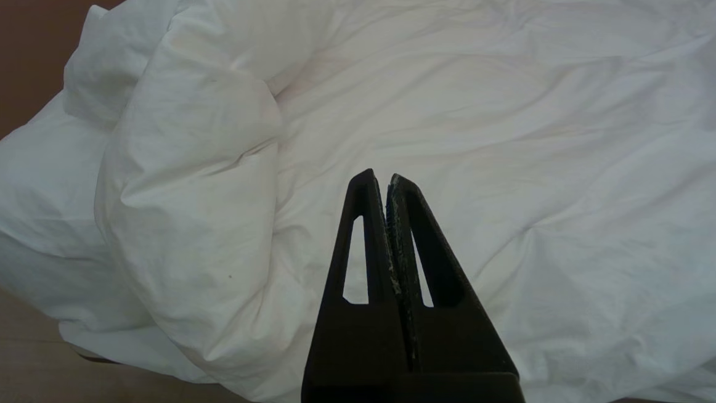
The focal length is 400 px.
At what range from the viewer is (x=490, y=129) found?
1.529 ft

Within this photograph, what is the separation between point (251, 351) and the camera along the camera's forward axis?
342 mm

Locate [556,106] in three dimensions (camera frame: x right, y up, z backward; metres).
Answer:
(0.247, 0.118, -0.493)

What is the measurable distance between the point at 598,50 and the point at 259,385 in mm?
657

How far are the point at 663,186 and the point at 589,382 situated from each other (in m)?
0.21

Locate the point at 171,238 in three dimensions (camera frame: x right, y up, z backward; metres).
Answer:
(-0.152, -0.030, -0.322)

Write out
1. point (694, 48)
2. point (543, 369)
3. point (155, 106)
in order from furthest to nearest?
1. point (694, 48)
2. point (543, 369)
3. point (155, 106)

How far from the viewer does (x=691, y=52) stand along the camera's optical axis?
57.5 cm

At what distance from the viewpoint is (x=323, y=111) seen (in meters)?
0.50

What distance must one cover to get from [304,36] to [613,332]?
0.47 meters

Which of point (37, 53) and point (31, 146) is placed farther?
point (37, 53)

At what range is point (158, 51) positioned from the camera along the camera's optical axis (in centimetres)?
32.0

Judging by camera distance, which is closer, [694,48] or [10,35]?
[694,48]

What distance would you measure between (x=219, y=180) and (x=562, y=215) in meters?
0.34

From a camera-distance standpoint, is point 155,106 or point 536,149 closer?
point 155,106

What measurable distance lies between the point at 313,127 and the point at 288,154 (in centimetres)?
5.3

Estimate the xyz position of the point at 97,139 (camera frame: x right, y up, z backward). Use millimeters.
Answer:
(-322, 77, -486)

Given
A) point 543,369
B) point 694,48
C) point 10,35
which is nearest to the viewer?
point 543,369

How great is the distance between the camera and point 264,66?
40.8 cm

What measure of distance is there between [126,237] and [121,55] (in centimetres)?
18.9

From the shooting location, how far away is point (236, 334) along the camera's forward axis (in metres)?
0.34

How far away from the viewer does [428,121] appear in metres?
0.47

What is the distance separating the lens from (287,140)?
46.5 centimetres
